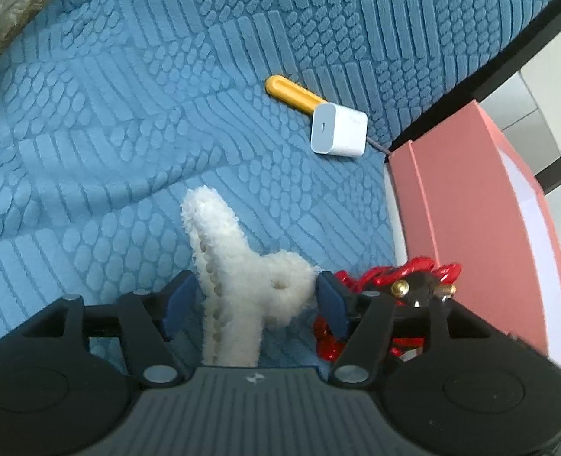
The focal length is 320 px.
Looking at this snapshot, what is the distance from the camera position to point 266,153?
25.2 cm

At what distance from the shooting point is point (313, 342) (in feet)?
0.664

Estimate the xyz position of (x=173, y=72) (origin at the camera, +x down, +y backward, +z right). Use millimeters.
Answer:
(-123, -226, -84)

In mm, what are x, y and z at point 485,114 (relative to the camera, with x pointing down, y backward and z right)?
(-116, -281, 225)

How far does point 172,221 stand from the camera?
18.4 cm

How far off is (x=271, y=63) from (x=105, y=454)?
29.8cm

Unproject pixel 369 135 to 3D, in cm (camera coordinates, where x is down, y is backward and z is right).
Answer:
(-10.3, -34.6, 10.2)

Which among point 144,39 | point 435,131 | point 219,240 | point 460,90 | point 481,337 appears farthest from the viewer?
point 435,131

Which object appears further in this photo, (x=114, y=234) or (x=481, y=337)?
(x=114, y=234)

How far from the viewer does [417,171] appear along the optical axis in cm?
32.9

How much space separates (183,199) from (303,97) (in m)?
0.163

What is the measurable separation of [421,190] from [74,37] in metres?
0.355

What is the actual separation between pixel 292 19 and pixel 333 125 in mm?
100

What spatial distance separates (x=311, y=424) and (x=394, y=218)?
1.028ft

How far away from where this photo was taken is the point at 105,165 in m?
0.168

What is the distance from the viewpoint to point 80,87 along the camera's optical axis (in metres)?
0.172

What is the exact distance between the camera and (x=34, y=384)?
0.151 feet

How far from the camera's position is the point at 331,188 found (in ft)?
0.925

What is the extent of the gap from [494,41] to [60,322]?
14.56 inches

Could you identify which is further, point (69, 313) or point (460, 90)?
point (460, 90)

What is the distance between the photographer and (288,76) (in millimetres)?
283

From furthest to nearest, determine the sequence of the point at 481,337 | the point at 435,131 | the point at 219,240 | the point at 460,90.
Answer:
1. the point at 435,131
2. the point at 460,90
3. the point at 219,240
4. the point at 481,337

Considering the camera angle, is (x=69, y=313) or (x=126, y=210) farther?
(x=126, y=210)
